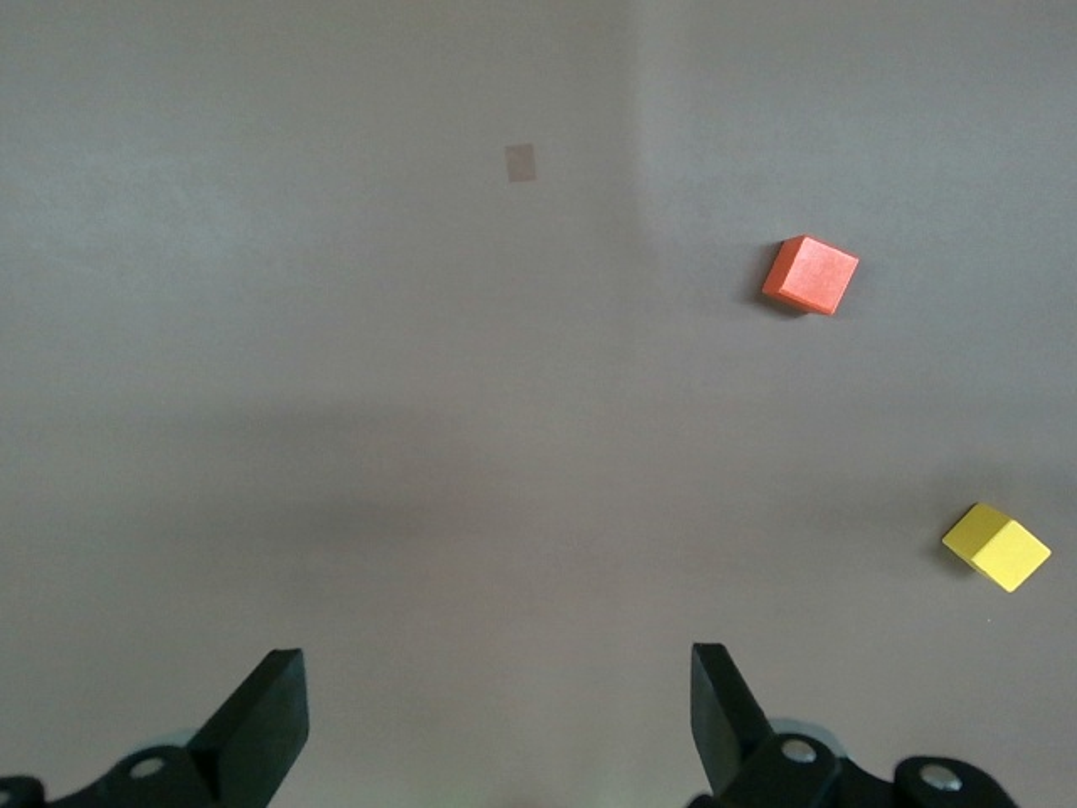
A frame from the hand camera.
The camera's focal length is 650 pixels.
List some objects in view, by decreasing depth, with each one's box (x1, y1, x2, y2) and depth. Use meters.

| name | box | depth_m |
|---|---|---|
| yellow cube | [942, 503, 1050, 593] | 0.562 |
| red cube | [762, 234, 858, 315] | 0.519 |

